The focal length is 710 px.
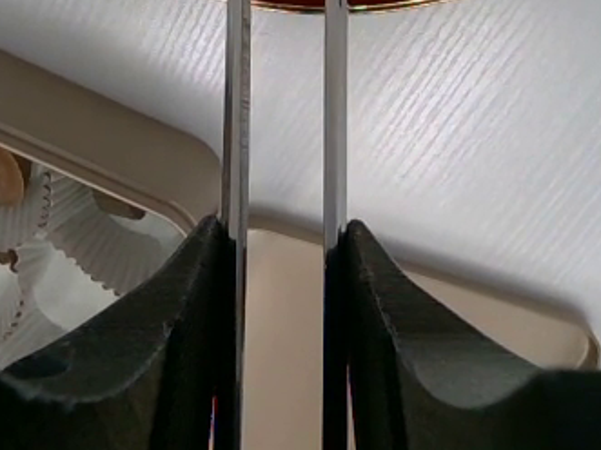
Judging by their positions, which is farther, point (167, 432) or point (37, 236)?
point (37, 236)

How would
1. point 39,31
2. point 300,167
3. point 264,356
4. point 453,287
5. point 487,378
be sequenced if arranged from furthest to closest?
point 264,356
point 453,287
point 300,167
point 39,31
point 487,378

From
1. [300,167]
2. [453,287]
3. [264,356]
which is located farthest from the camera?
[264,356]

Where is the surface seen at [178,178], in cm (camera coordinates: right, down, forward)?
(-4.3, -1.7, 25.3)

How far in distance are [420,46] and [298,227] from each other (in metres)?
0.092

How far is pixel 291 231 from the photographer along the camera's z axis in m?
0.303

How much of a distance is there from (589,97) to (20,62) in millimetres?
220

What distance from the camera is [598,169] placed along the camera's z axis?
0.287 metres

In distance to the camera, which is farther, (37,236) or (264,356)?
(264,356)

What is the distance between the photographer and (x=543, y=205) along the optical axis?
29.7cm

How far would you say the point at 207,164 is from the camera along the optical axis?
0.904ft

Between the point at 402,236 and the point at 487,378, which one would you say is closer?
the point at 487,378

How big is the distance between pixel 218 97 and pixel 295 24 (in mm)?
42

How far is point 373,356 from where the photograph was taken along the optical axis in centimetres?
8.9

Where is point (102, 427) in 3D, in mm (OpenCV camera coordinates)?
(-14, 15, 53)

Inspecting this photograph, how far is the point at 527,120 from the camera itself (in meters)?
0.277

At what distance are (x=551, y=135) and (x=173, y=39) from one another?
15.3 centimetres

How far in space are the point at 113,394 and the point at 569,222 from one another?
0.274 m

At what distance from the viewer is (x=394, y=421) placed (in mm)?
70

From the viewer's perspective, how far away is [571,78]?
268mm

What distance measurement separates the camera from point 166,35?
0.262m

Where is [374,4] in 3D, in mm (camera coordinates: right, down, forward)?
(25, -74, 231)
